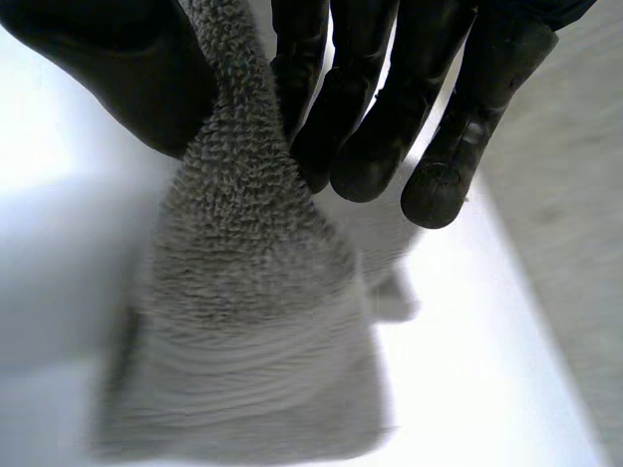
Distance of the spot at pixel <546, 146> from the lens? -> ~0.599 meters
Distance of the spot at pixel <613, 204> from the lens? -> ~0.551 meters
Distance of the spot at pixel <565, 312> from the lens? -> ~0.601 meters
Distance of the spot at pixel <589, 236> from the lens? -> ~0.573 meters
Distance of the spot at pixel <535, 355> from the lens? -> ~0.526 meters
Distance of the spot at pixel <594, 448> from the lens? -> ~0.554 meters
